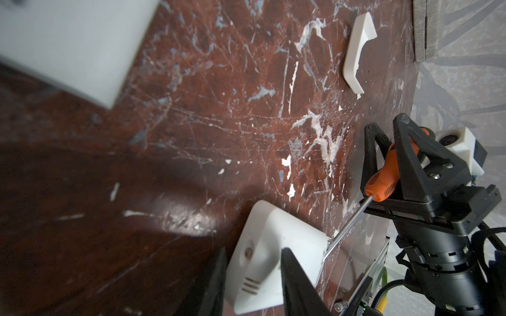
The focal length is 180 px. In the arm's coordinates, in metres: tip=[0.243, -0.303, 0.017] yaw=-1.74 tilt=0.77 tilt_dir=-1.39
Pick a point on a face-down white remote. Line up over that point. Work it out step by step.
Face-down white remote: pixel (280, 232)
Where the gripper would land: (250, 259)
Error right in the image: about 0.016 m
Error up in the image: about 0.011 m
Image right, in the arm's axes = (cos(yaw), sin(yaw)) = (cos(-1.74), sin(-1.74)) = (-0.168, -0.986)
Image up, in the arm's axes = (-sin(yaw), cos(yaw)) = (0.986, -0.168)
Move = error right * image right + error up * image up = 0.016 * (-0.168, -0.986) + 0.011 * (0.986, -0.168) = (0.008, -0.018) m
New position = tip + move = (0.243, -0.303) + (0.008, -0.018) = (0.251, -0.321) m
Length of the move = sqrt(0.008^2 + (-0.018)^2) = 0.01970 m
Lined up to begin with (within 0.02 m)? 0.01970 < 0.02, so yes
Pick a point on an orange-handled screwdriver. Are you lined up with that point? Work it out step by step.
Orange-handled screwdriver: pixel (384, 178)
Where the gripper would land: (250, 259)
Error right in the image: about 0.183 m
Error up in the image: about 0.006 m
Image right, in the arm's axes = (cos(yaw), sin(yaw)) = (cos(-1.74), sin(-1.74)) = (-0.168, -0.986)
Image up, in the arm's axes = (-sin(yaw), cos(yaw)) = (0.986, -0.168)
Move = error right * image right + error up * image up = 0.183 * (-0.168, -0.986) + 0.006 * (0.986, -0.168) = (-0.025, -0.181) m
New position = tip + move = (0.243, -0.303) + (-0.025, -0.181) = (0.218, -0.484) m
Length of the move = sqrt((-0.025)^2 + (-0.181)^2) = 0.183 m
Lined up (within 0.02 m)? 0.183 >= 0.02, so no
